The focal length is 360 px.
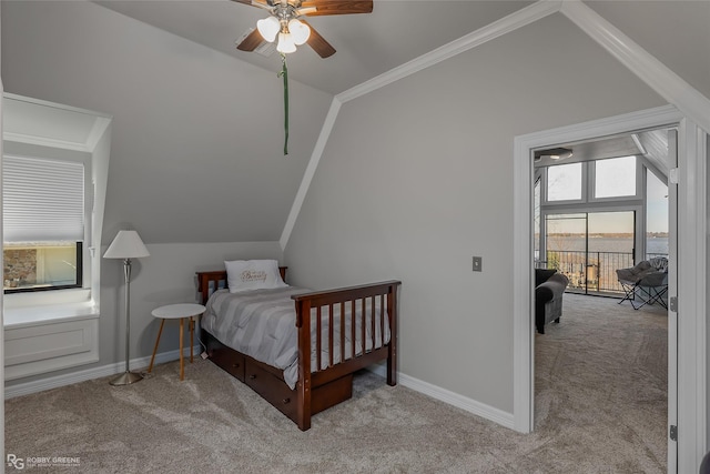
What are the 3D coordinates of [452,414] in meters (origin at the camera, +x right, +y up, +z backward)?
(0.69, -1.25, -2.55)

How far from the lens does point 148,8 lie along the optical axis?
2164 millimetres

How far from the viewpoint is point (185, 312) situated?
3.26 meters

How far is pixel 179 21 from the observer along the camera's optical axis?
7.54ft

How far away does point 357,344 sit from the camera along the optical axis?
2795 mm

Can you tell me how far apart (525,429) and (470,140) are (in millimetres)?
1957

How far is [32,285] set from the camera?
3461mm

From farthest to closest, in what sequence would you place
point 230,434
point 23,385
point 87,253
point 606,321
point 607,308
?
point 607,308, point 606,321, point 87,253, point 23,385, point 230,434

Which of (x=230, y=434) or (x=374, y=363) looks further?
(x=374, y=363)

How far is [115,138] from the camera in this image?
2752 mm

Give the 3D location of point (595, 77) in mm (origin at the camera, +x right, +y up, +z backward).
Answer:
(1345, 894, -2025)

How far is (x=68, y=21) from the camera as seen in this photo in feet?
7.00

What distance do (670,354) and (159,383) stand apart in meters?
3.57

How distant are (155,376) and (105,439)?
39.3 inches

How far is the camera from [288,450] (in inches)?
85.2

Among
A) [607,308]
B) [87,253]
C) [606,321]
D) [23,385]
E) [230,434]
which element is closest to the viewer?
[230,434]

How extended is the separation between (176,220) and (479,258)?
2.84 m

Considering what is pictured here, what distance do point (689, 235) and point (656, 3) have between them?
107 cm

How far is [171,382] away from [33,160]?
95.9 inches

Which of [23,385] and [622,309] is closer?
[23,385]

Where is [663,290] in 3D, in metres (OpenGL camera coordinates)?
(5.29, -0.91, -6.20)

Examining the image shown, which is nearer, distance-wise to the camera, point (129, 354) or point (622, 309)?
point (129, 354)

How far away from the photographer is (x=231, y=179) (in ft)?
11.6
